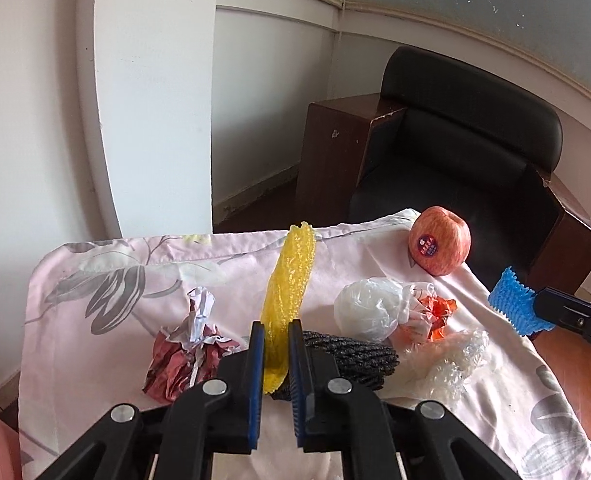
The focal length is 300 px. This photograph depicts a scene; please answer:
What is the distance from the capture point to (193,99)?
1.828ft

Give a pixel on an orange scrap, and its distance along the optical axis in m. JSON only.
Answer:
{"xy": [437, 314], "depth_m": 0.247}

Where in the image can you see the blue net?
[515,302]

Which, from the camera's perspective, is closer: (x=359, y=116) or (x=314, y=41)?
(x=359, y=116)

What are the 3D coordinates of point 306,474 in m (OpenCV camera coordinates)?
(0.011, 0.158, 0.156)

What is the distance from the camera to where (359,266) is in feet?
1.067

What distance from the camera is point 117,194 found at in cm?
50.1

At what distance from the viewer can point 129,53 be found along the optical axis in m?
0.381

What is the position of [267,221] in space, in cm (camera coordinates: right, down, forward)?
(-11.4, -7.8, 122.0)

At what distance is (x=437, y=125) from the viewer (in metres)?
0.984

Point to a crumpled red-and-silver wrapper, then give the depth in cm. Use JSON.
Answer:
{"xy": [188, 358], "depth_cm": 18.9}

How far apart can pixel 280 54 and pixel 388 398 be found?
1.216 m

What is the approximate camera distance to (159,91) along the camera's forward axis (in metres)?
0.477

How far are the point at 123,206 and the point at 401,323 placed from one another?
21.16 inches

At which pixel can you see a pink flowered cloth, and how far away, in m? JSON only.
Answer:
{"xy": [95, 280], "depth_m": 0.249}

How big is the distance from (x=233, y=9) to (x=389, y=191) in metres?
0.760

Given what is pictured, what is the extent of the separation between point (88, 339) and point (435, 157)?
114.6cm

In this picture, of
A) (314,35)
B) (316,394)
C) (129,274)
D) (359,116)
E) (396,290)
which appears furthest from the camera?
(314,35)

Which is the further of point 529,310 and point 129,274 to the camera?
point 129,274

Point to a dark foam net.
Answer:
[352,358]

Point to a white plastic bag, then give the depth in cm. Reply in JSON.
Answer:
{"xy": [369, 312], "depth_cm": 22.3}

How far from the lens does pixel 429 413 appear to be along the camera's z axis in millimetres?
63

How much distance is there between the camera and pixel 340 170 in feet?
2.570
